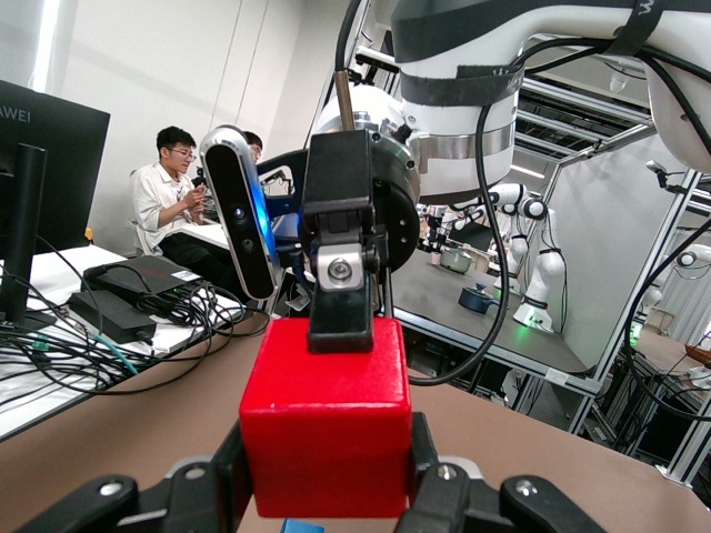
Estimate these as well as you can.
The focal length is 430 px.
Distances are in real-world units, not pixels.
Euclidean distance point [332, 188] to point [397, 27] - 0.196 m
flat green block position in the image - not in the image
the red block depth - 0.117 m
